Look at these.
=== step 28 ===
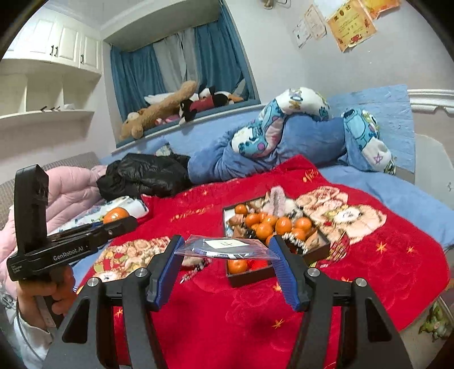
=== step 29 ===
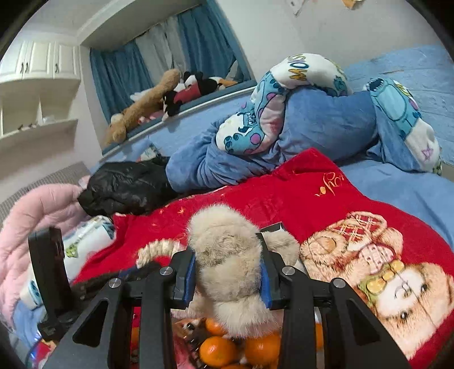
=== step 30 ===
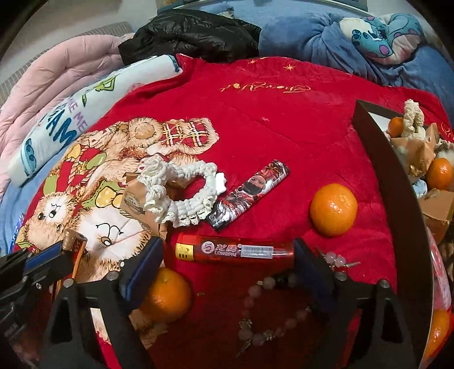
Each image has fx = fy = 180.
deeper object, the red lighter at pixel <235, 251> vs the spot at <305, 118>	the spot at <305, 118>
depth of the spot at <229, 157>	169 millimetres
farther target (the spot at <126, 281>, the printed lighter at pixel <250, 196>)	the printed lighter at pixel <250, 196>
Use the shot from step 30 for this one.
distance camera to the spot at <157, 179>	102 millimetres
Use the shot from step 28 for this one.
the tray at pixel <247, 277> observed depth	298 millimetres
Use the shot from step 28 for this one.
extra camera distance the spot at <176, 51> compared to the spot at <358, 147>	1077 millimetres
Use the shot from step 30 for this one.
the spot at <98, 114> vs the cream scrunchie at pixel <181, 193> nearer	the cream scrunchie at pixel <181, 193>
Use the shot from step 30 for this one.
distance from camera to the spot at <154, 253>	88 millimetres
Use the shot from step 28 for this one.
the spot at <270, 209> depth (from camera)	467 millimetres
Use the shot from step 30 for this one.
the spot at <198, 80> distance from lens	389 millimetres
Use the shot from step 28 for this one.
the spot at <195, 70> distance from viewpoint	1753 millimetres
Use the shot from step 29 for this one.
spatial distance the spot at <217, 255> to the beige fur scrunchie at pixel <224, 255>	4 millimetres
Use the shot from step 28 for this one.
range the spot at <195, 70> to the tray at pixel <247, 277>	2254 millimetres
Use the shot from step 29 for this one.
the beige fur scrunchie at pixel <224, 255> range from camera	88 millimetres
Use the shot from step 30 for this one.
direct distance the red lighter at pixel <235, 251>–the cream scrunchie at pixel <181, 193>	72 millimetres
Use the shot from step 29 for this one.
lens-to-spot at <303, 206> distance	372 millimetres
